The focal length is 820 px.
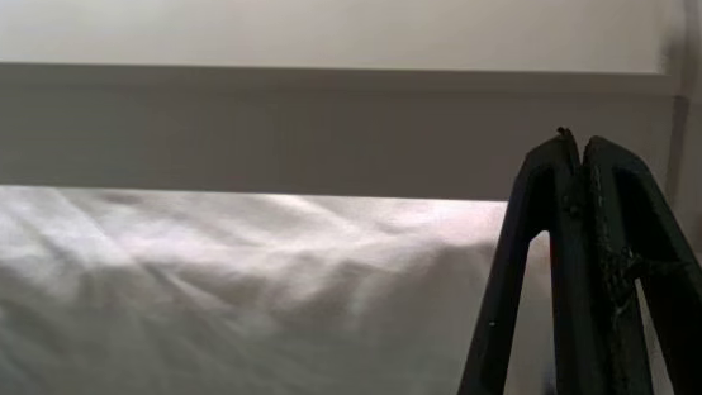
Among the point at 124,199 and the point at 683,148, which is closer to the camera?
the point at 683,148

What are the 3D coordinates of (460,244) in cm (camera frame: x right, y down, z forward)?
(9.8, 4.2, 72.6)

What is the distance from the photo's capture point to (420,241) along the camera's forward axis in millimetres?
747

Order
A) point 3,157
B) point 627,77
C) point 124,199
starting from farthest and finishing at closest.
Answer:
1. point 124,199
2. point 3,157
3. point 627,77

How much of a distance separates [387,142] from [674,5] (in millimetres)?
180

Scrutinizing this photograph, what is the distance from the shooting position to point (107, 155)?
551 millimetres

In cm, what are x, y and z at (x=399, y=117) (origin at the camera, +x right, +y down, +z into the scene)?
(2.9, -4.6, 47.4)

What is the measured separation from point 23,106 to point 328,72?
0.194m

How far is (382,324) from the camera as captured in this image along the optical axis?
30.21 inches

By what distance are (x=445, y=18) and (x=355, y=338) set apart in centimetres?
38.1

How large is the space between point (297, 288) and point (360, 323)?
2.70 inches

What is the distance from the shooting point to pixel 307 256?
31.54 inches

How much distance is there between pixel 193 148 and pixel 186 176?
25 millimetres

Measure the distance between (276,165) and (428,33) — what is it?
0.413 feet

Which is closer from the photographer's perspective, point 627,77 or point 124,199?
point 627,77

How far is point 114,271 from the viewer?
2.800ft

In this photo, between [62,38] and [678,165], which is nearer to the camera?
[678,165]

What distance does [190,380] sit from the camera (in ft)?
2.823

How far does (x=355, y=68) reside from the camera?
1.509 feet

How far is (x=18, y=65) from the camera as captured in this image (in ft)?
1.687

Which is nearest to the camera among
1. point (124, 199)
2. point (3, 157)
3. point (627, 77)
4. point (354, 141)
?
point (627, 77)

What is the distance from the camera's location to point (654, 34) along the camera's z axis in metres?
0.441

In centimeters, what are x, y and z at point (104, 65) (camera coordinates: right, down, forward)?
(-13.5, -7.4, 50.0)
